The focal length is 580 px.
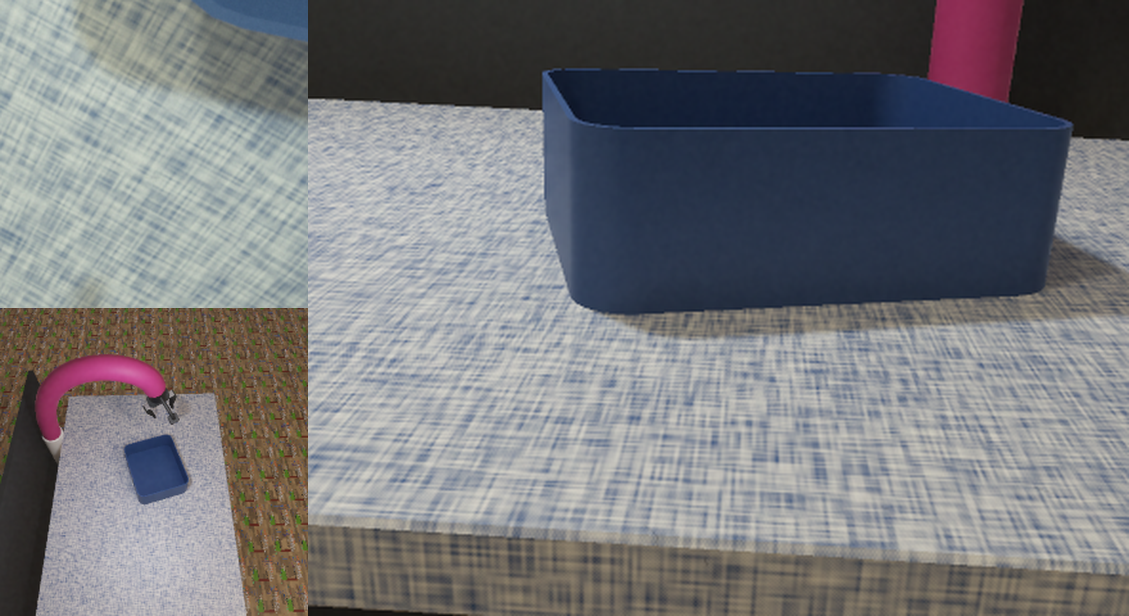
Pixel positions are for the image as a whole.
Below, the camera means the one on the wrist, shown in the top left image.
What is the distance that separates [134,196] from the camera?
26.8cm

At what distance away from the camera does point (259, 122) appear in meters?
0.24

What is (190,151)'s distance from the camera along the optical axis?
0.834ft

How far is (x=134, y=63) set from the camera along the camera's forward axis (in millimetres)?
237

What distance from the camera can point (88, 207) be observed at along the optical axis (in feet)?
0.90

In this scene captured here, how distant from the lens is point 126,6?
8.89 inches
